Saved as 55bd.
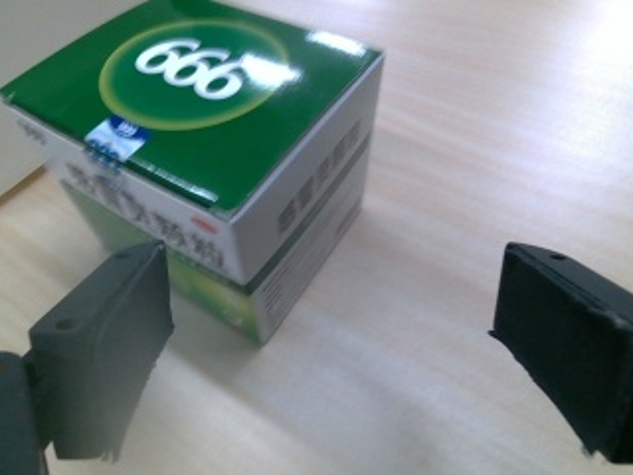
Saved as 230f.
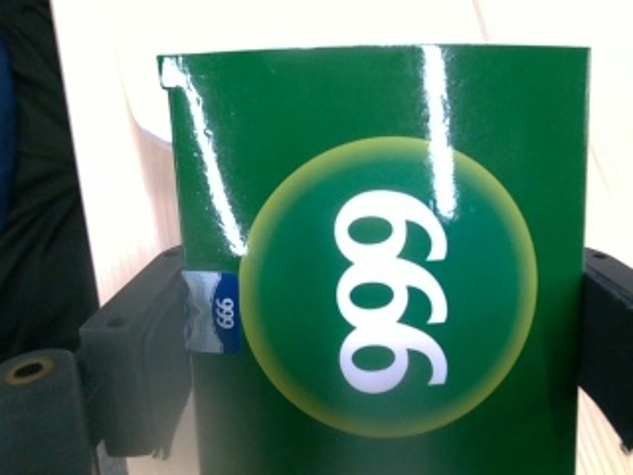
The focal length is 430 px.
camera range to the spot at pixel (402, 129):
7.3 cm
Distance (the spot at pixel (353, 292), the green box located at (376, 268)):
0.6 cm
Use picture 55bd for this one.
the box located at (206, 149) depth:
10.3 cm
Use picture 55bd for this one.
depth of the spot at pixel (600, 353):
7.3 cm
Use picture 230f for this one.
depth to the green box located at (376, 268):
7.6 cm
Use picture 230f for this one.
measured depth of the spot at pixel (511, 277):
7.6 cm
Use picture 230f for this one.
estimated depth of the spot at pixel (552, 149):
7.2 cm
